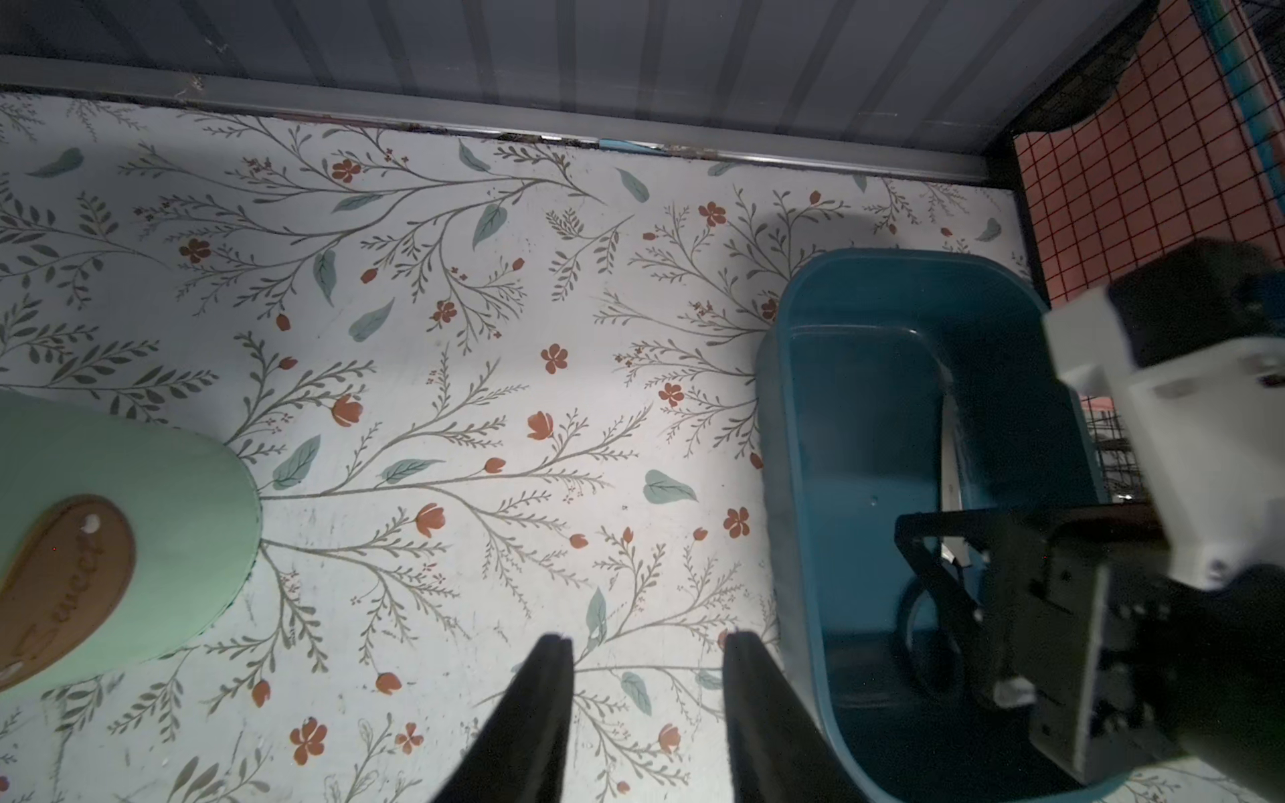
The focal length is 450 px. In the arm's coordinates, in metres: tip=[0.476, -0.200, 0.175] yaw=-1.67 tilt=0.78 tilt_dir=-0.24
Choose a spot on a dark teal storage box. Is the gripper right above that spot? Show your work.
Dark teal storage box: at (894, 327)
Spot straight below the gripper: (603, 591)
Gap right in the image ≈ 0.190 m
Gap up in the image ≈ 0.152 m
Image right, in the arm's axes = (cos(yaw), sin(yaw)) = (cos(-1.67), sin(-1.67)) = (-0.099, -0.995)
Image up, in the arm's axes = (-sin(yaw), cos(yaw)) = (0.995, -0.099)
Move = gap right × image right + gap up × image up = 0.190 × (-0.099, -0.995) + 0.152 × (0.995, -0.099) = (0.132, -0.204) m
New position = tip + move = (0.476, -0.200) + (0.132, -0.204) = (0.608, -0.404) m
Length of the move = √(0.132² + (-0.204)²) = 0.243 m
Lined up (within 0.02 m)? 0.243 ≥ 0.02, so no
